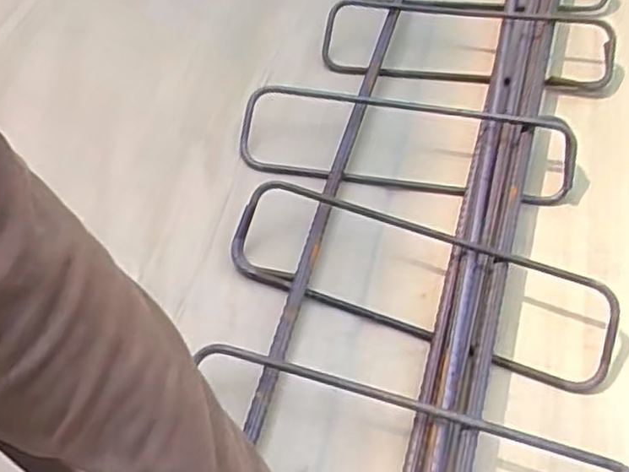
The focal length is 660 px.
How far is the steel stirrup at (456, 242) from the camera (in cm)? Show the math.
Edge pixels: (241, 216), (614, 348)
Real size ≈ 30.7 cm
Size in pixels = √((614 - 241)² + (348 - 216)²) = 396 px
Distance from the camera = focal length × real size / size in pixels = 660 × 30.7 / 396 = 51.2 cm
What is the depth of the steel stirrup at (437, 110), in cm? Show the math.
Edge pixels: (241, 125), (576, 163)
Real size ≈ 31.1 cm
Size in pixels = √((576 - 241)² + (163 - 125)²) = 337 px
Distance from the camera = focal length × real size / size in pixels = 660 × 31.1 / 337 = 60.9 cm
